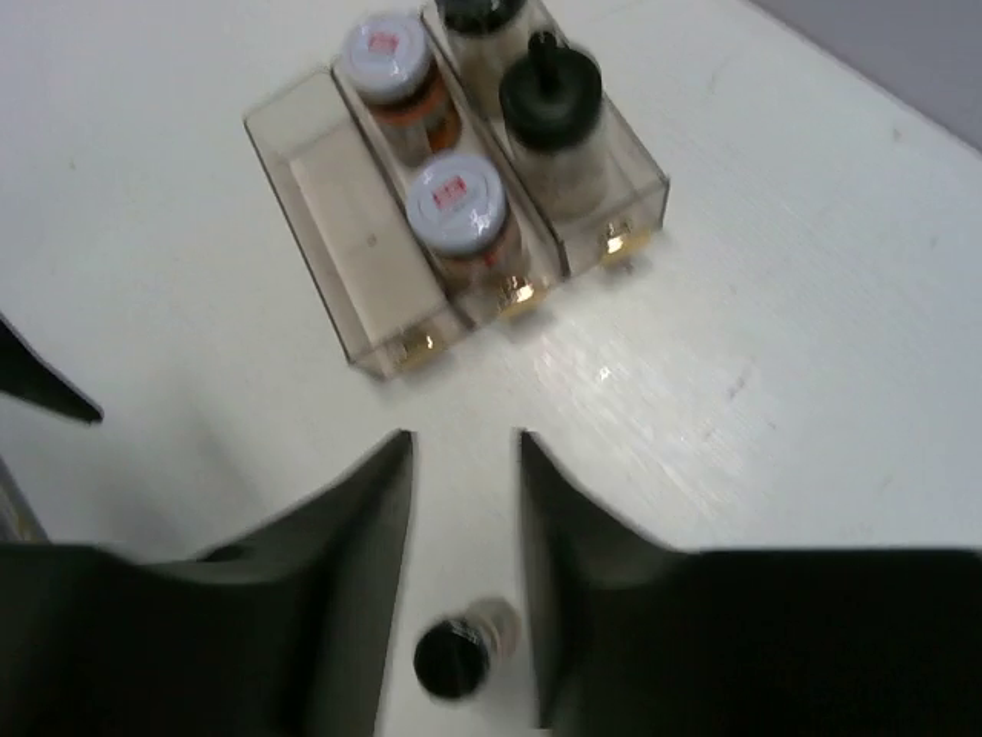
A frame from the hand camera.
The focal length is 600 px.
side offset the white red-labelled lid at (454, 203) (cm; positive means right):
-1.8
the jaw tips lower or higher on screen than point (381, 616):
higher
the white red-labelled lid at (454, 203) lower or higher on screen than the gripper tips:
higher
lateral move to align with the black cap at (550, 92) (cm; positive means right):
+3.9
